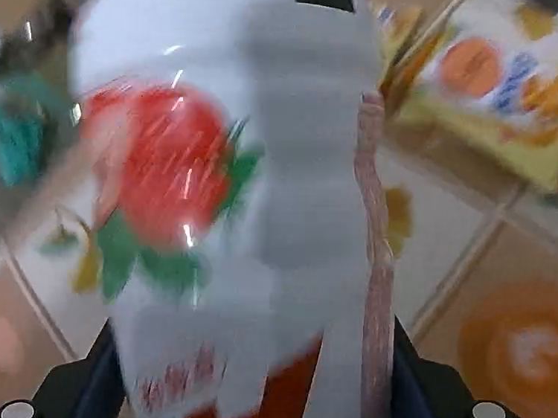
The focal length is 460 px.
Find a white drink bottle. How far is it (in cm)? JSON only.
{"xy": [237, 258], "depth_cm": 7.7}
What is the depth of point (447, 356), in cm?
16.3
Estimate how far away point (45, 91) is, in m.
1.034
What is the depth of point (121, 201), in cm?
8.3
